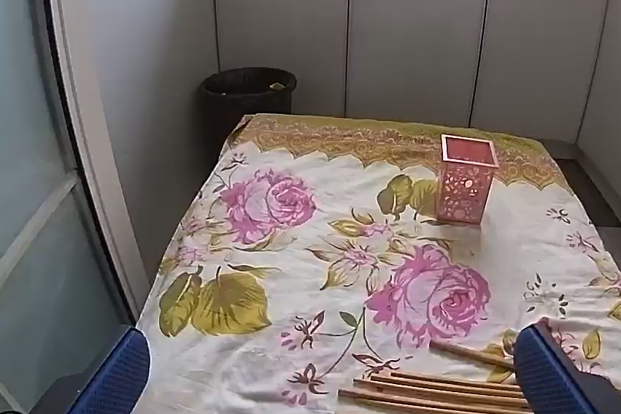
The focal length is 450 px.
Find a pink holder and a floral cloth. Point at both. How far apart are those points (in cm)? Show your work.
Pink holder: pixel (470, 165), depth ≈ 58.6 cm
Floral cloth: pixel (311, 270), depth ≈ 55.2 cm
Offset in the image plane ≈ 24.9 cm
Depth offset = 58.6 - 55.2 = 3.4 cm
Total distance = sqrt(offset in the image plane^2 + depth offset^2) = sqrt(24.9^2 + 3.4^2) = 25.1 cm
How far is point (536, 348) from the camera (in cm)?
9.9
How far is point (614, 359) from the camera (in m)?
0.420
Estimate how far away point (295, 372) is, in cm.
42.3
